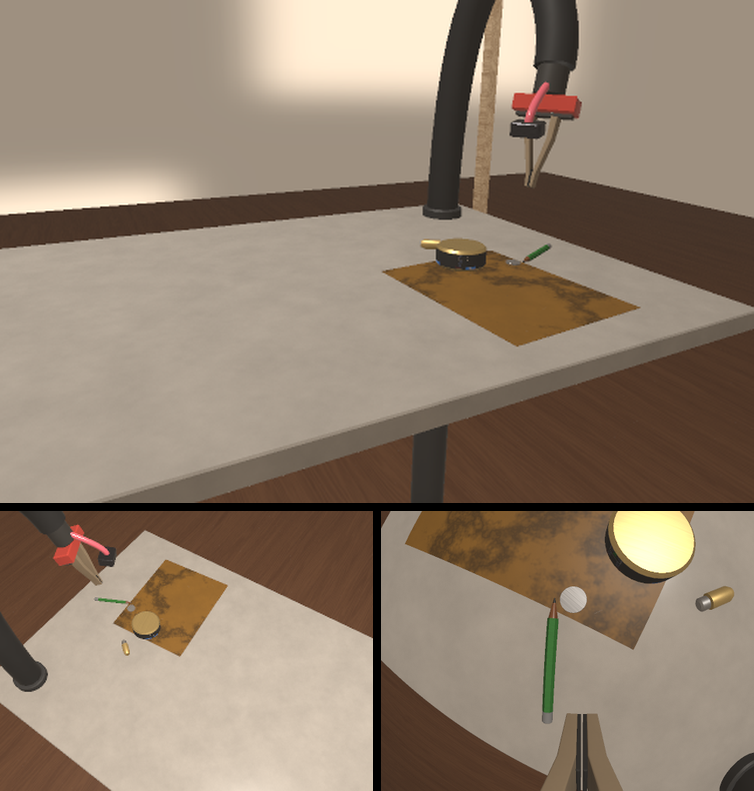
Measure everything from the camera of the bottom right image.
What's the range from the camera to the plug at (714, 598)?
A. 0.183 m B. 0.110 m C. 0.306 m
A.
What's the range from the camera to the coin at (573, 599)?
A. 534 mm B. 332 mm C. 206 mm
C.
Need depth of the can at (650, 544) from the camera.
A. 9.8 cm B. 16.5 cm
B.
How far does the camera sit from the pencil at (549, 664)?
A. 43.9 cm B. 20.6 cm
B.
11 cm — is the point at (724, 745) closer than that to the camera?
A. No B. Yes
A.
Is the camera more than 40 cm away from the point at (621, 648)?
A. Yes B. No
B.
